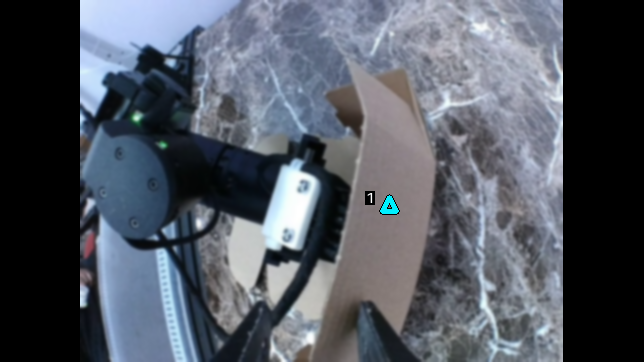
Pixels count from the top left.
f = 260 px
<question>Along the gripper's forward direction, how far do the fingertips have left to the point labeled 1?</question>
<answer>roughly 0.04 meters</answer>
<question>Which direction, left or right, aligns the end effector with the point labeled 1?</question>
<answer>right</answer>
